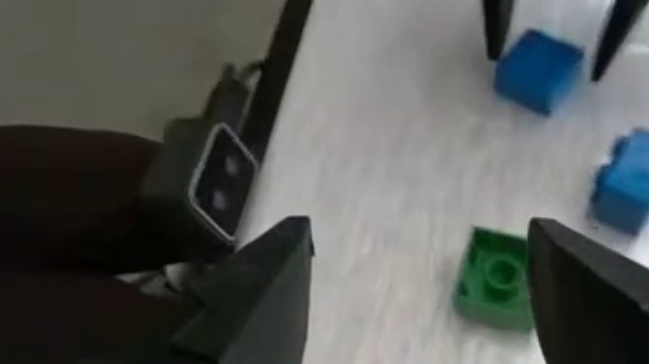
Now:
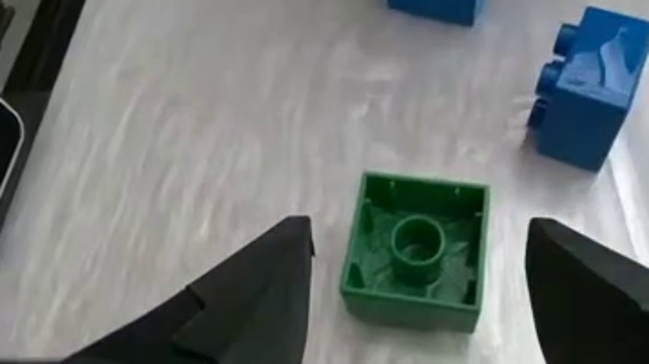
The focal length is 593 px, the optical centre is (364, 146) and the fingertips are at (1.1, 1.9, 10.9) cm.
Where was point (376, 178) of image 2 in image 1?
[480, 230]
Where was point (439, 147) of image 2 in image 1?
[528, 205]
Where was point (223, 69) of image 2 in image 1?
[381, 132]
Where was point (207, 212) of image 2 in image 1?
[369, 237]
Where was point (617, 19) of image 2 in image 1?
out of view
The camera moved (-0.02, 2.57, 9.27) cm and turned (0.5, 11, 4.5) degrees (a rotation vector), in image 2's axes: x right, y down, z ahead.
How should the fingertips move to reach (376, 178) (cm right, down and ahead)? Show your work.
Same point in image 1: (480, 230)
Lens distortion: small
With the camera's turn undone = (480, 230) rotated by (-0.5, -11, -4.5) degrees = (371, 229)
Parallax in y = 229 - 178 = 51 px
Pixels from centre = 229 - 146 = 83 px
Depth = (focal length * move down - pixels from centre * move ahead) / parallax = (593 * 2.57 - 83 * 9.27) / 51 = (1524.01 - 769.41) / 51 = 754.6 / 51 = 14.8 cm
Right of the camera = (x - centre x) * depth / focal length = (376 - 364) * 14.8 / 593 = 0.3 cm
Down from the camera = (y - centre y) * depth / focal length = (178 - 146) * 14.8 / 593 = 0.8 cm
From the fingertips = (right, down, depth) - fingertips = (0.3, 0.8, 14.8) - (1.1, 1.9, 10.9) = (-0.8, -1.1, 3.9) cm
Is that point where the fingertips would close? no
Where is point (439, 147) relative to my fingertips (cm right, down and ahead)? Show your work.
Same point in image 1: (528, 205)
Lens distortion: small
With the camera's turn undone = (528, 205) rotated by (-0.5, -11, -4.5) degrees = (415, 200)
Parallax in y = 200 - 147 = 53 px
Pixels from centre = 200 - 146 = 54 px
Depth = (focal length * move down - pixels from centre * move ahead) / parallax = (593 * 2.57 - 54 * 9.27) / 53 = (1524.01 - 500.58) / 53 = 1023.43 / 53 = 19.3 cm
Right of the camera = (x - centre x) * depth / focal length = (439 - 364) * 19.3 / 593 = 2.4 cm
Down from the camera = (y - centre y) * depth / focal length = (147 - 146) * 19.3 / 593 = 0.0 cm
From the fingertips = (right, down, depth) - fingertips = (2.4, 0.0, 19.3) - (1.1, 1.9, 10.9) = (1.3, -1.9, 8.4) cm
Is that point where the fingertips would close? no
